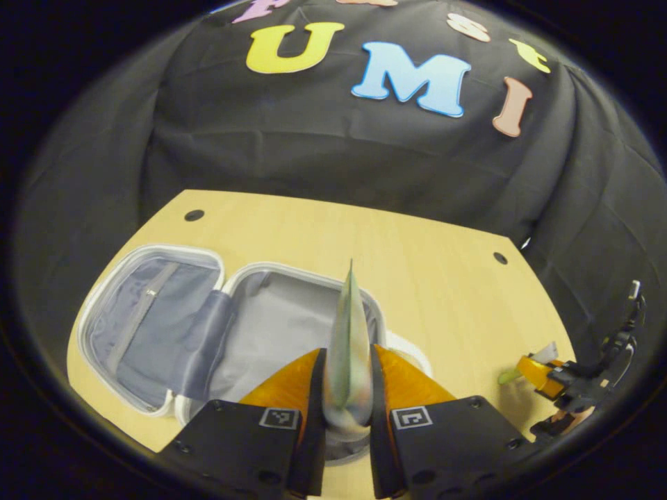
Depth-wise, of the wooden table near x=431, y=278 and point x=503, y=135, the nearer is the wooden table near x=431, y=278.
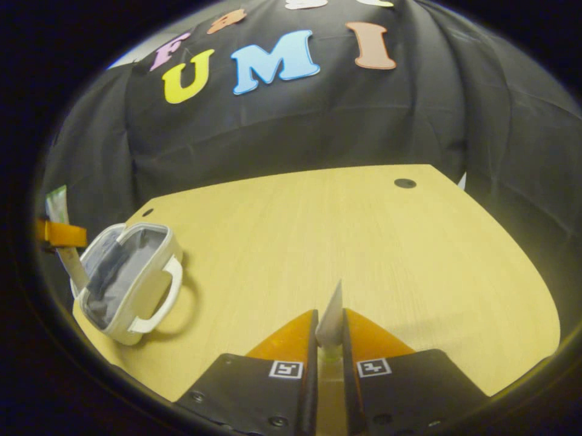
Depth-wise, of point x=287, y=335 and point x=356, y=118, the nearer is point x=287, y=335.
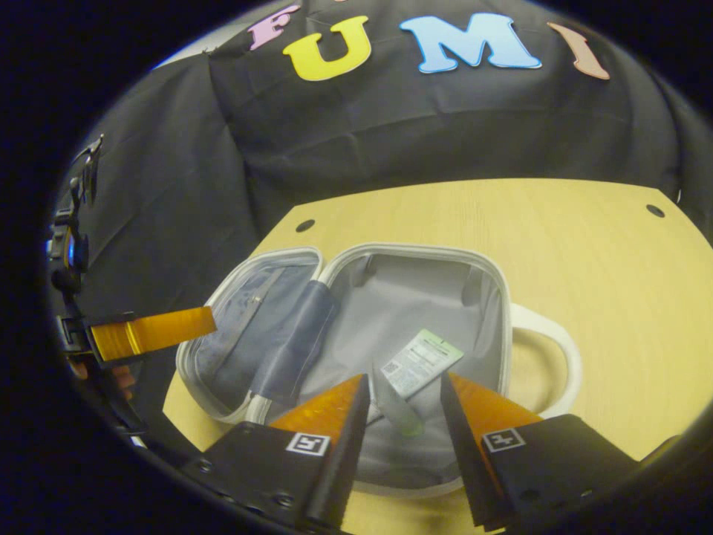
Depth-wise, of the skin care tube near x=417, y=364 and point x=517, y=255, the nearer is the skin care tube near x=417, y=364.
